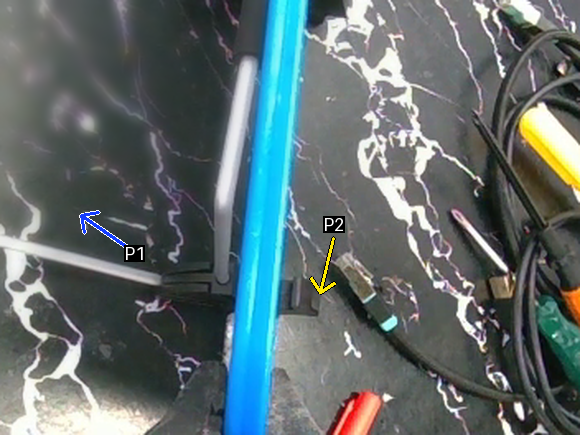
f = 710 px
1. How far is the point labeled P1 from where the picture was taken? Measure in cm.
Close to 28.9 cm.
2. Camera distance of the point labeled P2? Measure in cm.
Looks like 34.5 cm.
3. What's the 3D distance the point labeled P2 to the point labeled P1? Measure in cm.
About 12.0 cm, straight-line.
